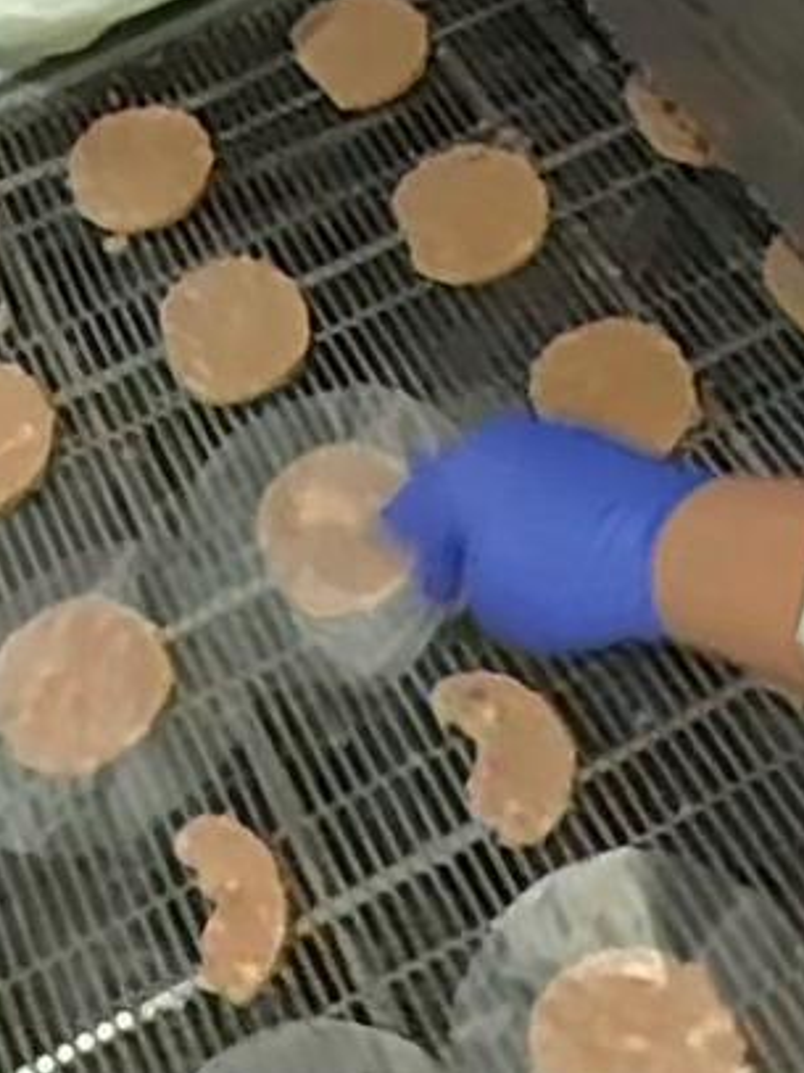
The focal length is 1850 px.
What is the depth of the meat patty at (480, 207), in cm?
79.4
